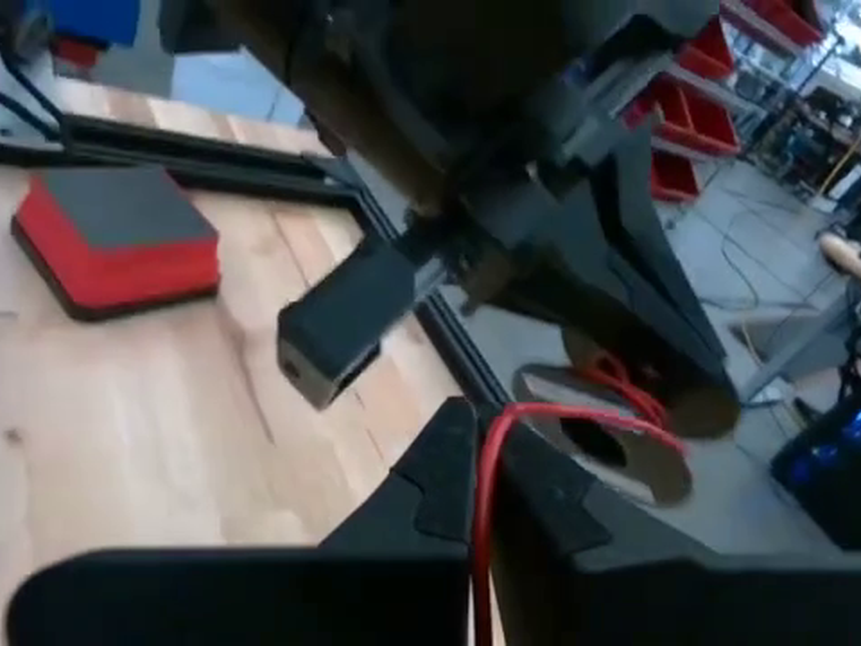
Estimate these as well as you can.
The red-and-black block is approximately 13 cm in width.
